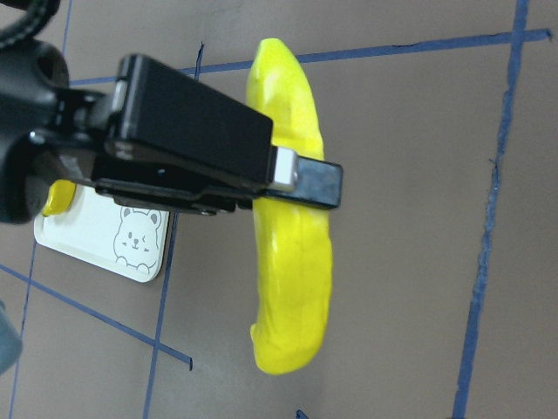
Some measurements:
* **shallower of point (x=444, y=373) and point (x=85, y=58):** Point (x=444, y=373).
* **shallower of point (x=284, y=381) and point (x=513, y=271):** Point (x=513, y=271).
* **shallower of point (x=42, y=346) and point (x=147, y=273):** Point (x=147, y=273).
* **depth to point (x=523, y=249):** 33.4 cm.
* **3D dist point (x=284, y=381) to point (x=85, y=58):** 67.7 cm.
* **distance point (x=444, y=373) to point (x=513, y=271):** 11.0 cm.
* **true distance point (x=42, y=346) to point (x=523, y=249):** 81.1 cm.
